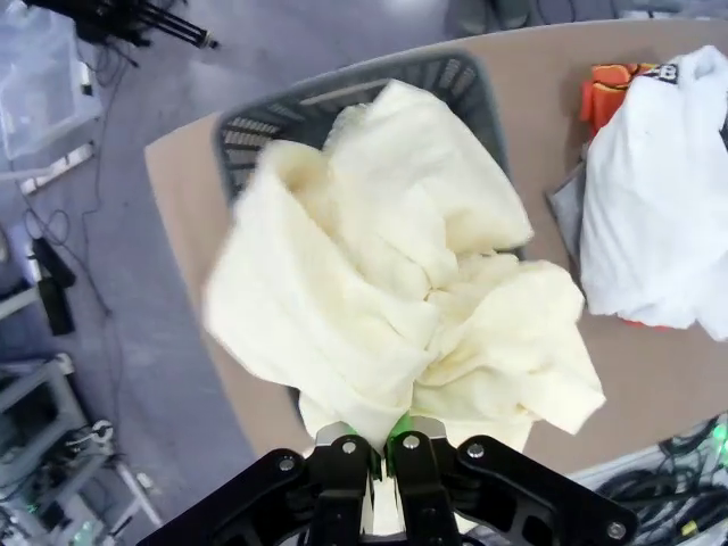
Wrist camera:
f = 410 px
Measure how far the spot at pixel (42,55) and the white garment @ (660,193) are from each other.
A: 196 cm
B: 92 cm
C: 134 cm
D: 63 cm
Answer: A: 196 cm
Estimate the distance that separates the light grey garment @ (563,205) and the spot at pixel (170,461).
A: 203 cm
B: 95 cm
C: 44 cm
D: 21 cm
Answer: A: 203 cm
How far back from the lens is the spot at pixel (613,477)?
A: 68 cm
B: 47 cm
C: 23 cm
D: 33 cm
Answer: A: 68 cm
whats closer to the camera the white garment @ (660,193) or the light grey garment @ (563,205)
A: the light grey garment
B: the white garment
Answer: B: the white garment
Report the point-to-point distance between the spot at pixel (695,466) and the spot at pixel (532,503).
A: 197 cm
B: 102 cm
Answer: B: 102 cm
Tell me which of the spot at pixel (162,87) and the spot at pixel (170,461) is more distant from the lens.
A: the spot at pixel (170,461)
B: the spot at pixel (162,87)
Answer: A: the spot at pixel (170,461)
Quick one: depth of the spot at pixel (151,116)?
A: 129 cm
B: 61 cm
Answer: A: 129 cm
